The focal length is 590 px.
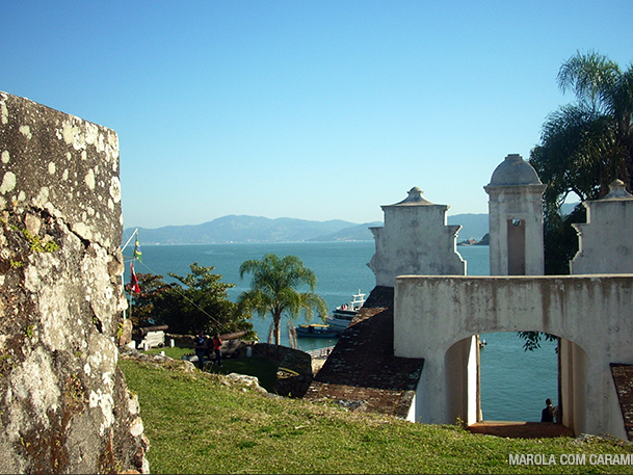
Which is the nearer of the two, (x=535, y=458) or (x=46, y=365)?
(x=46, y=365)

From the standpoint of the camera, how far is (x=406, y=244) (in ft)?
51.3

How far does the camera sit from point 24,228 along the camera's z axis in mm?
3704

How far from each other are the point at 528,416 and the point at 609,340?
15211mm

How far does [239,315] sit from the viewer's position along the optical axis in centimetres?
2808

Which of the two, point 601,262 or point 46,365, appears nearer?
point 46,365

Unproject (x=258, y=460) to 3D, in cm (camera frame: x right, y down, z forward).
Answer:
(-59, 225, 600)

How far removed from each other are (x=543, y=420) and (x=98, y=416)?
49.8ft

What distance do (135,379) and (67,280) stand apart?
705cm

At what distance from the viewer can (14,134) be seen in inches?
145

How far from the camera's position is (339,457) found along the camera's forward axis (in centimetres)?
635

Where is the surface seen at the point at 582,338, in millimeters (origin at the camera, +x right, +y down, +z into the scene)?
(5316, 2015, 11897)

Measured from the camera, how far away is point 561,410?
15274 millimetres

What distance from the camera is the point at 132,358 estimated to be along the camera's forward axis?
41.8 ft

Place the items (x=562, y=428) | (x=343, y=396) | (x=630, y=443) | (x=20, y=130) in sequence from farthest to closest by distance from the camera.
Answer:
(x=562, y=428) > (x=343, y=396) > (x=630, y=443) > (x=20, y=130)

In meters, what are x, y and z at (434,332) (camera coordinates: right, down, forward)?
(2.46, 1.96, 12.33)

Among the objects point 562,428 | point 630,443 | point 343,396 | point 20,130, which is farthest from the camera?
point 562,428

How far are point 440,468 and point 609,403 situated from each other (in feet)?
23.2

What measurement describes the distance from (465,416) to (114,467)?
38.6ft

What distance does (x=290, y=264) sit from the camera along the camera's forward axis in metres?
28.9

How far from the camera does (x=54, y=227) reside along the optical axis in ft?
12.9

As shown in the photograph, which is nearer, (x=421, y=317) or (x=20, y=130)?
(x=20, y=130)

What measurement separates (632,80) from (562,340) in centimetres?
1227
